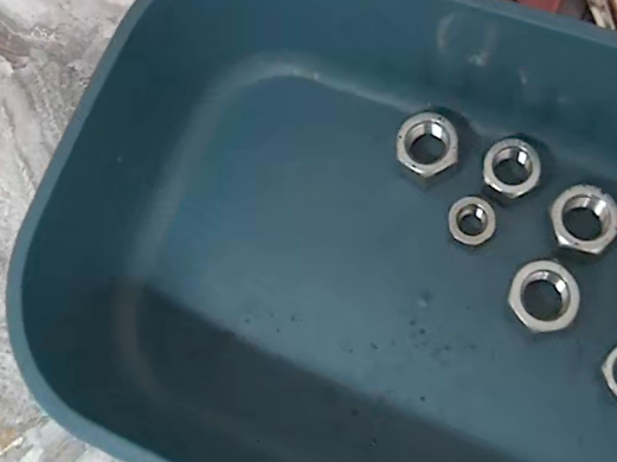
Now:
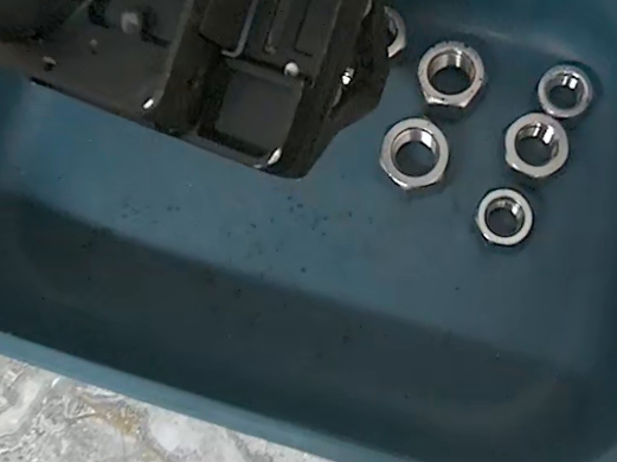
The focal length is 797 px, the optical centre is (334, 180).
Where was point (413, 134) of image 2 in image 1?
[544, 275]
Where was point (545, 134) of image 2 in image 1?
out of view
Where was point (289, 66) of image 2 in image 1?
moved
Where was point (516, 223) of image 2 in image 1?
out of view
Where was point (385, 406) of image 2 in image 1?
out of view
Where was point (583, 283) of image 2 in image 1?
out of view
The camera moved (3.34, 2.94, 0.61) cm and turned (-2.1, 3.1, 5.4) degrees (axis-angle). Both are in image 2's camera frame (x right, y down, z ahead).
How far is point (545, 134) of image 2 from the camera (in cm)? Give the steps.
Same point in image 1: out of view, so can't triangulate
Depth by eye ≈ 28.1 cm
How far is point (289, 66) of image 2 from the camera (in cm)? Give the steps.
Same point in image 1: it moved, so can't triangulate
Depth by eye ≈ 16.4 cm
